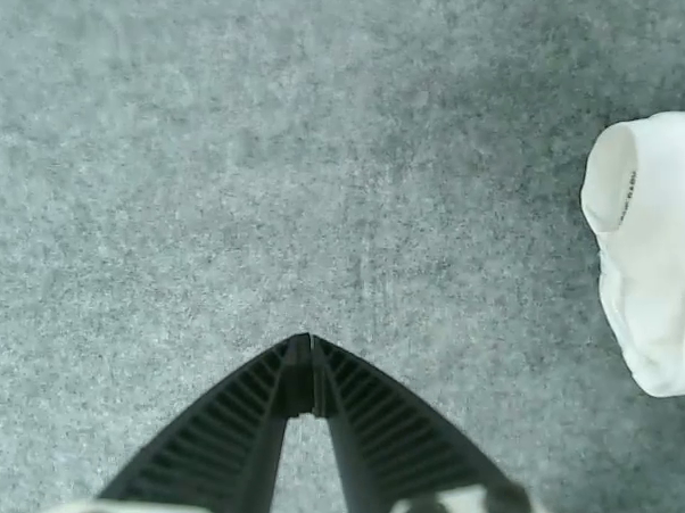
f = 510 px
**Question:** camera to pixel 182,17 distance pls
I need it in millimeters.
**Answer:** ~262 millimeters

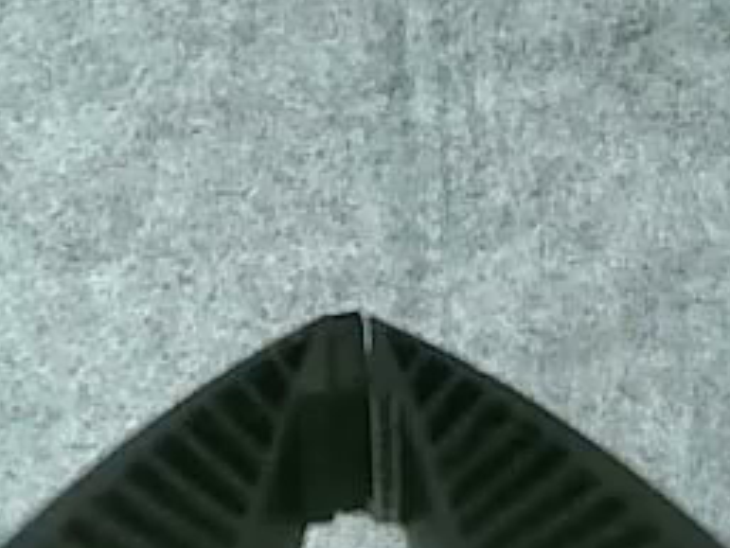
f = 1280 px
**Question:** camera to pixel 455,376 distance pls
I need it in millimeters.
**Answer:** ~122 millimeters

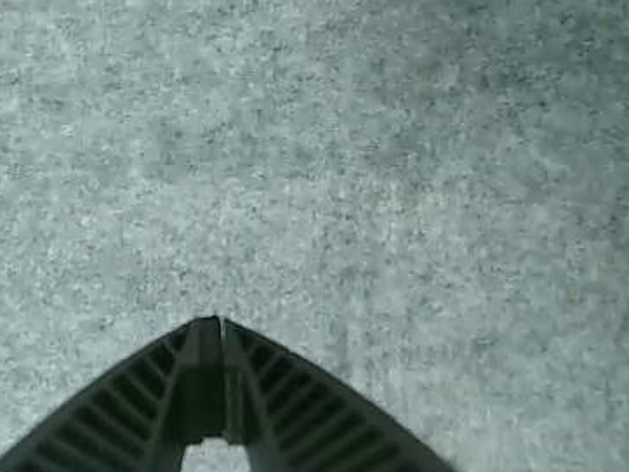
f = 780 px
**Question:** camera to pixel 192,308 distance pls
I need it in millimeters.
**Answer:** ~250 millimeters

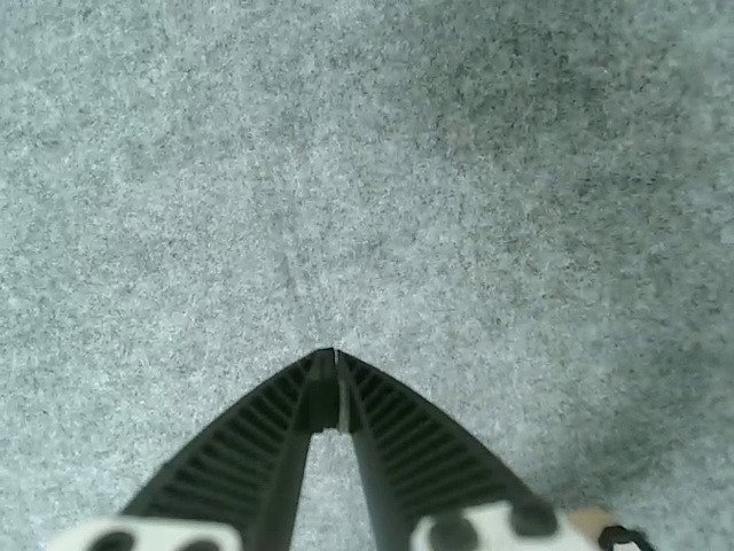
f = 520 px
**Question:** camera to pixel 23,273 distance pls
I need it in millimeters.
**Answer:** ~251 millimeters

